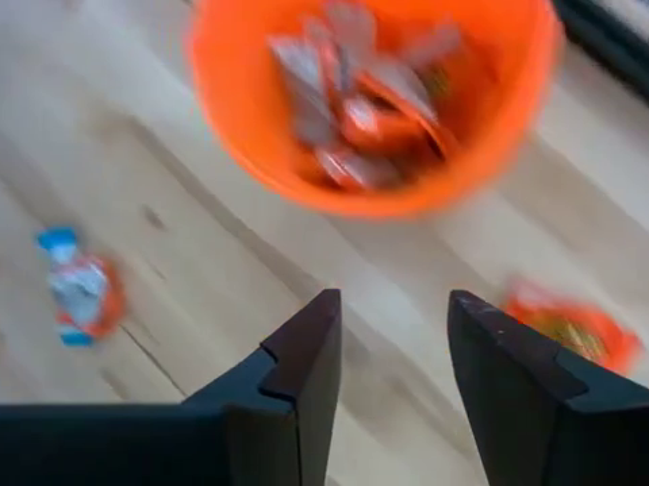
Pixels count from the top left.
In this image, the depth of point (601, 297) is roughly 25.2 centimeters.
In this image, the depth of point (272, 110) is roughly 24.0 centimeters.
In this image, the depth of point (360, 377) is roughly 30.1 centimeters.
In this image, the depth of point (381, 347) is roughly 29.5 centimeters.
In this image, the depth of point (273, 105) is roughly 24.0 centimeters.
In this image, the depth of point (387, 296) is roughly 29.3 centimeters.
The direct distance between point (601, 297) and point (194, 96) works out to 30.9 centimeters.
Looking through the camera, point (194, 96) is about 33.1 centimeters away.
